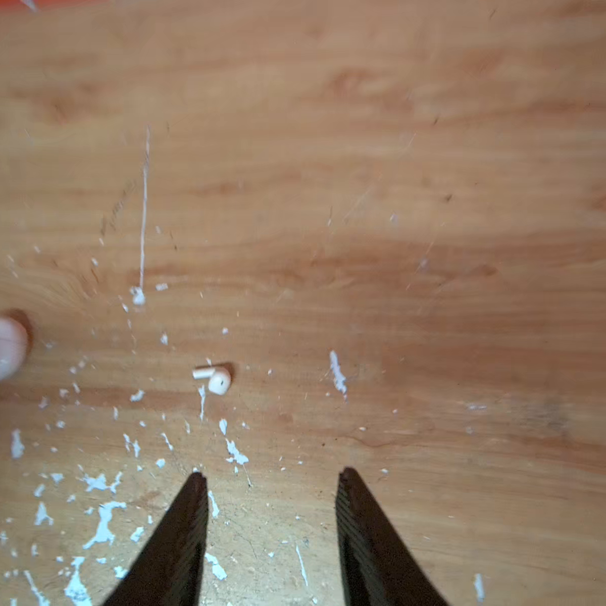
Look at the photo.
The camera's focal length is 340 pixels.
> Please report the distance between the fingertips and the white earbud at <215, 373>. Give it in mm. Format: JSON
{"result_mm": 167}
